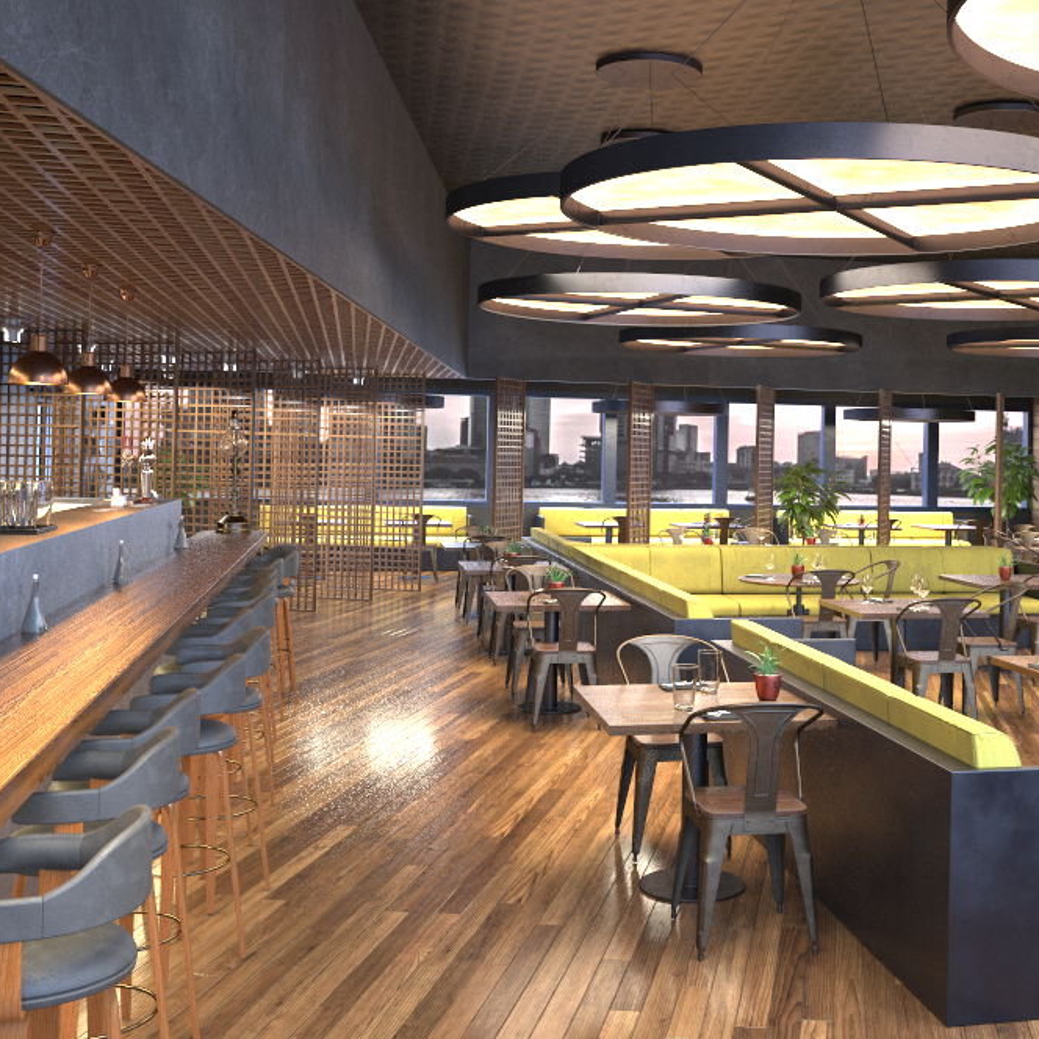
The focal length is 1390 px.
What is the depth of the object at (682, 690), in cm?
550.7
